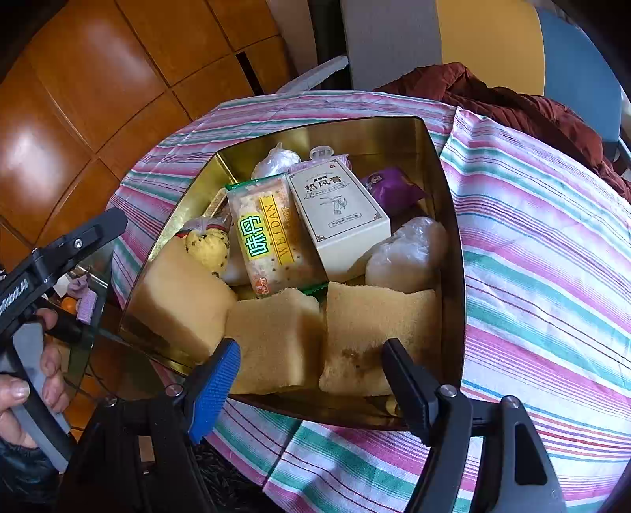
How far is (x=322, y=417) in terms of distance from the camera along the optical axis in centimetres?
10.8

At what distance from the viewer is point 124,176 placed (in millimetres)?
637

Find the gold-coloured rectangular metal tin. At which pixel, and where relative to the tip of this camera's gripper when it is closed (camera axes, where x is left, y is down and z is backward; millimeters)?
[449, 221], offset (-95, -74, -14)

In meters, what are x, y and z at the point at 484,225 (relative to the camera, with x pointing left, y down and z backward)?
(-0.161, -0.046, -0.178)

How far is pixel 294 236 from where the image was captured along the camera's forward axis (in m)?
0.178

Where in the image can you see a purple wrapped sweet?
[390, 190]

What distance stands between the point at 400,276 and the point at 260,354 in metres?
0.100

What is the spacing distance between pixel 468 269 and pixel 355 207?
105 millimetres

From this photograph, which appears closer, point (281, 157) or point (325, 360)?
point (325, 360)

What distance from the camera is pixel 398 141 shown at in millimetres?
232

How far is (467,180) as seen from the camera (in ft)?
0.710

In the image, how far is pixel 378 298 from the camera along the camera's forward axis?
127 millimetres

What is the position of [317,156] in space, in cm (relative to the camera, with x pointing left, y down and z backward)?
(-0.8, -13.8, -25.6)

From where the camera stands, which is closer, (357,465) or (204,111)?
(357,465)

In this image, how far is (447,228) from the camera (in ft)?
0.482

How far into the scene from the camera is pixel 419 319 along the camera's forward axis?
12.1 centimetres

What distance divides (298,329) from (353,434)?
86 millimetres

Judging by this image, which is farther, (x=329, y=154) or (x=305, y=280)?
(x=329, y=154)

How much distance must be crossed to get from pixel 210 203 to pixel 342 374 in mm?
259
